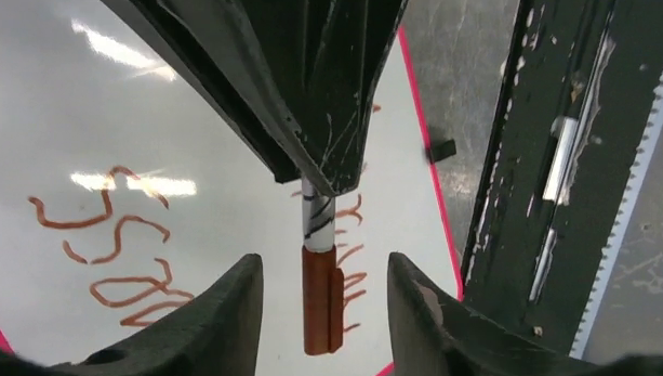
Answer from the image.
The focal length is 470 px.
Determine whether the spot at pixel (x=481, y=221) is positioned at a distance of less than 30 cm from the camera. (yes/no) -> No
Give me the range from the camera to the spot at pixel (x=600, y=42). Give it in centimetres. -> Around 36 cm
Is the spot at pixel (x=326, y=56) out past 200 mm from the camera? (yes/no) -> No
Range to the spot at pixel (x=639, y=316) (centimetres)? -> Around 43 cm
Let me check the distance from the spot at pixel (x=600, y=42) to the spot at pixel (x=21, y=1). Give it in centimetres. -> Around 38 cm
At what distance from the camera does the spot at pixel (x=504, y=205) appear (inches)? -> Around 16 in
